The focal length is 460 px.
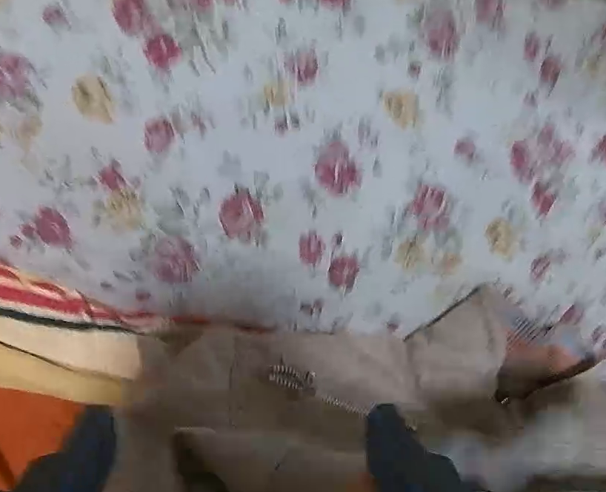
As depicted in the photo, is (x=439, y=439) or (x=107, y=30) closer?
(x=107, y=30)

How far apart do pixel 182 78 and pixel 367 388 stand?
205 millimetres

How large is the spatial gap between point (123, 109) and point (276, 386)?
17.0 centimetres

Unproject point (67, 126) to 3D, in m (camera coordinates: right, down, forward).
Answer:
(-0.127, -0.070, 0.223)

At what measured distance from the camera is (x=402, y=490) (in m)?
0.081

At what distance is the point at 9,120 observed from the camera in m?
0.215

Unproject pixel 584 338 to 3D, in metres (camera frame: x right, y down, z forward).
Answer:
(0.236, 0.068, 0.319)

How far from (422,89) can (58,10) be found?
219 millimetres

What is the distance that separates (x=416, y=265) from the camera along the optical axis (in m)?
0.277

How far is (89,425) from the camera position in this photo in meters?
0.088

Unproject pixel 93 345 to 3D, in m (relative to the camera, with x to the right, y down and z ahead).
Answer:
(-0.120, 0.056, 0.238)

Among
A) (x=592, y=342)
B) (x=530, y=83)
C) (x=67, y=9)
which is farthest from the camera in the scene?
(x=592, y=342)

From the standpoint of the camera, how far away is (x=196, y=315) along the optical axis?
0.269m

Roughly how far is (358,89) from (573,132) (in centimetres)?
18.3

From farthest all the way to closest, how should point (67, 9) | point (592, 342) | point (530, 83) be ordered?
point (592, 342) → point (530, 83) → point (67, 9)

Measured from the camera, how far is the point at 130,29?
22.1 centimetres

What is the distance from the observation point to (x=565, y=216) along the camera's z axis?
0.296m

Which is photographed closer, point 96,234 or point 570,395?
point 96,234

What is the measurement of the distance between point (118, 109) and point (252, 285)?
0.127 m

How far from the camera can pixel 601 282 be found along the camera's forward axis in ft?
1.025

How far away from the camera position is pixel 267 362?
0.773ft

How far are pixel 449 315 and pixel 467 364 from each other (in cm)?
3.4

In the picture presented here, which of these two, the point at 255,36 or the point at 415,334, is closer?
the point at 255,36
